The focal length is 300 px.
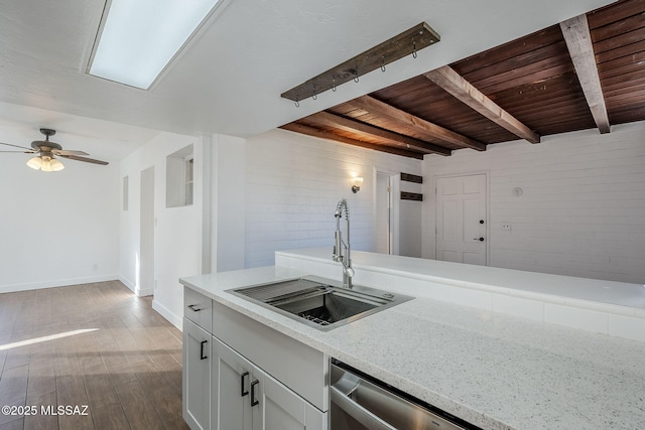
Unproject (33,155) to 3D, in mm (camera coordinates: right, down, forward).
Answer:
(-4975, -1025, 5223)

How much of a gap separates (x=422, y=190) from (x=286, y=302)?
459cm

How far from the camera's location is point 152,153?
14.4 feet

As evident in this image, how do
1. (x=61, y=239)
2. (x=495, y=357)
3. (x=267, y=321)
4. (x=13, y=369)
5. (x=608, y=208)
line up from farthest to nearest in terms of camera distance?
(x=61, y=239) → (x=608, y=208) → (x=13, y=369) → (x=267, y=321) → (x=495, y=357)

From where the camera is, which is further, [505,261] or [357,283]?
[505,261]

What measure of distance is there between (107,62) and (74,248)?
5550mm

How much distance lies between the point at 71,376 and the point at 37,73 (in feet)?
7.77

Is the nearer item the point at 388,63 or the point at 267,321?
the point at 267,321

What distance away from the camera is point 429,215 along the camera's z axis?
5531mm

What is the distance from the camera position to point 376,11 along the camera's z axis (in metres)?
1.24

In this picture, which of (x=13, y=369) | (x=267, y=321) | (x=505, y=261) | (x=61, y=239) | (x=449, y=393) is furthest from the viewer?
(x=61, y=239)

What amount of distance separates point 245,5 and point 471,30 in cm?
98

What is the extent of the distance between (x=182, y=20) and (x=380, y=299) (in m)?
1.55

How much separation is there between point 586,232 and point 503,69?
2906 mm

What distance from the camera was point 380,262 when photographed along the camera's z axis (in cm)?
190

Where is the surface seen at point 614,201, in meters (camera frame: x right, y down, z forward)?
(3.59, -0.16, 3.73)

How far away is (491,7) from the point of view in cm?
121

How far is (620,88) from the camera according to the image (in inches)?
105

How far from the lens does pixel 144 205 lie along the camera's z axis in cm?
490

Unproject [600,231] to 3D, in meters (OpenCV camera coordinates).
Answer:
(3.49, 0.20, 3.81)

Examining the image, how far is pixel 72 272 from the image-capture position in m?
5.66

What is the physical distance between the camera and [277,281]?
1911 millimetres

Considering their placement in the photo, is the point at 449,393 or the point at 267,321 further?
the point at 267,321
